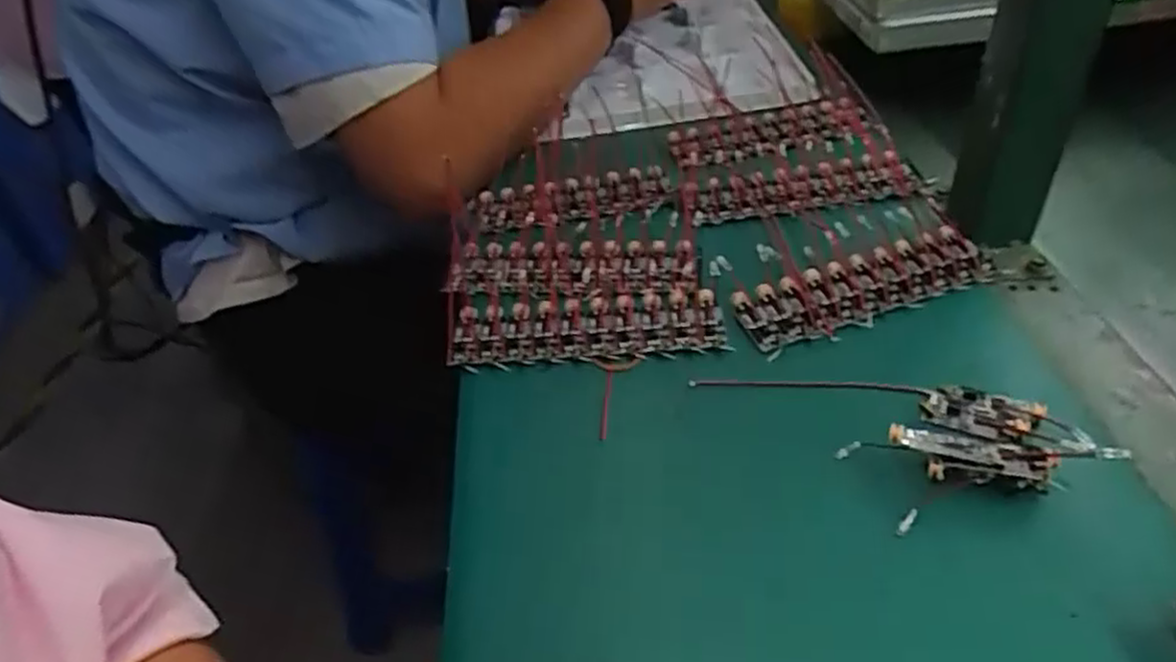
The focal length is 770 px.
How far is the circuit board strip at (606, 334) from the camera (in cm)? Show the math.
Opposite edges: (450, 334), (726, 328)
True span ~ 16.0 cm
Apparent span = sqrt((726 - 450)**2 + (334 - 328)**2) = 276 px
Depth = focal length * true span / apparent span = 770 * 16.0 / 276 = 44.6 cm
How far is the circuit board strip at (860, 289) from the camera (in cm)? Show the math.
Opposite edges: (740, 327), (981, 250)
True span ~ 14.7 cm
Apparent span = sqrt((981 - 740)**2 + (327 - 250)**2) = 253 px
Depth = focal length * true span / apparent span = 770 * 14.7 / 253 = 44.7 cm
